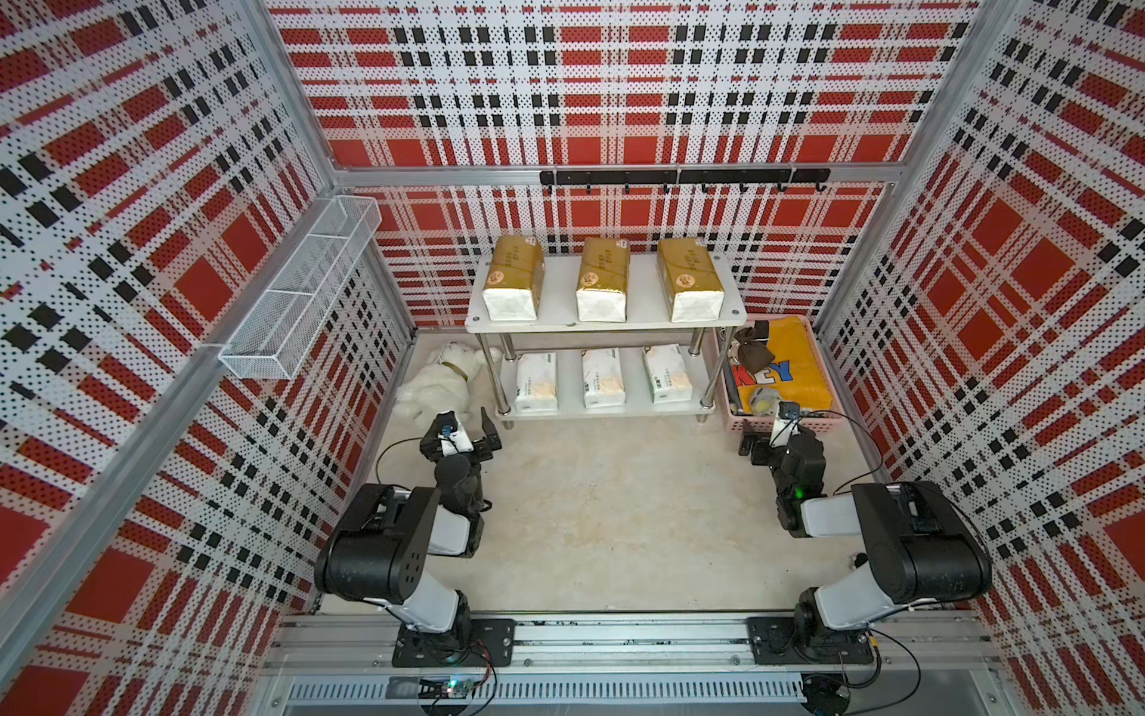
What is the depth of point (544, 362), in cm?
100.8
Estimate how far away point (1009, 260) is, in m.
0.71
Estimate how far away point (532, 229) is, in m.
1.05
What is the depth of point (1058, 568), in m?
0.64
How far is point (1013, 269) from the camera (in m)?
0.70
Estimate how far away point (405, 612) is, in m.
0.54
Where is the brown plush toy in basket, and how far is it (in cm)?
(754, 355), 104.4 cm
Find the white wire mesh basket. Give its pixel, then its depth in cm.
(296, 302), 75.7 cm
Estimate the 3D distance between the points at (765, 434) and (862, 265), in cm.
54.1
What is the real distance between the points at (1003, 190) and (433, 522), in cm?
101.2
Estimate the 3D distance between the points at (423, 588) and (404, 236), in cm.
81.7
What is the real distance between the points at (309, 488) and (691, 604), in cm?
76.2
